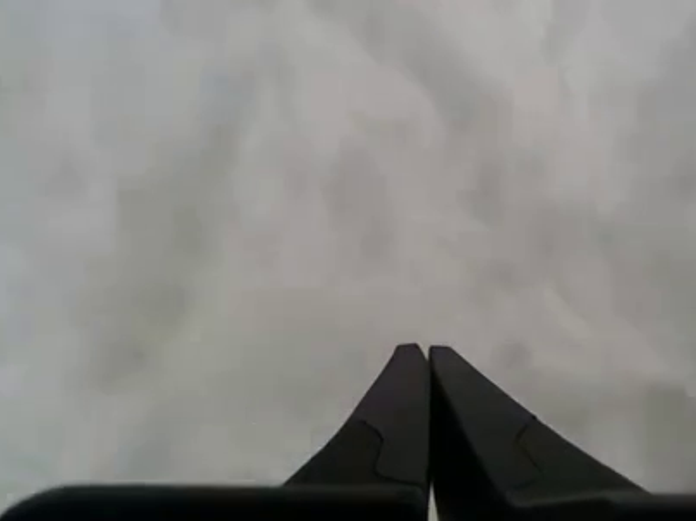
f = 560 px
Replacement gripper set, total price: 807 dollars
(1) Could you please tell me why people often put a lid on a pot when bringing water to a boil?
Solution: A lid traps heat and steam, so the water boils faster.
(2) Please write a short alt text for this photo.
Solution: A dark gripper with its jaws nearly closed in front of a blurry, mottled grey surface.
(3) Quick one: depth of point column 664, row 251 (cm)? Number only.
Solution: 15.7
(4) Is point column 575, row 442 at less than 6.4 cm from the camera? Answer yes or no.
Solution: no
(5) What's the depth of the spot located at column 334, row 163 in this frame (cm)? Number only.
Solution: 17.9
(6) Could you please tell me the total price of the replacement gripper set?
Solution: 807 dollars
(7) what is distance of point column 398, row 418 to the camera
(in cm) Number only.
Solution: 7.2
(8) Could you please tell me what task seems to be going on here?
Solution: No clear task is visible
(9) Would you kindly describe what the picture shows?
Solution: The picture shows two black, tapered gripper fingers close together at the bottom, against a blurry pale grey surface with darker patches.
